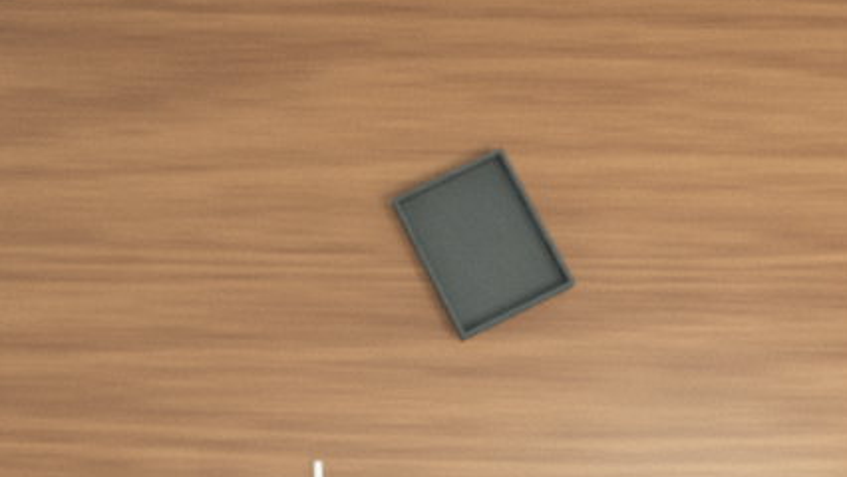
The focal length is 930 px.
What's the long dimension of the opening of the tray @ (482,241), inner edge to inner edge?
7 cm
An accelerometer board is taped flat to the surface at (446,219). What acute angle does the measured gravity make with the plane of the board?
90 deg
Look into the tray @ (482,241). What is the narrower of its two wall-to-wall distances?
5 cm
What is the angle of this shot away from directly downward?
15 deg
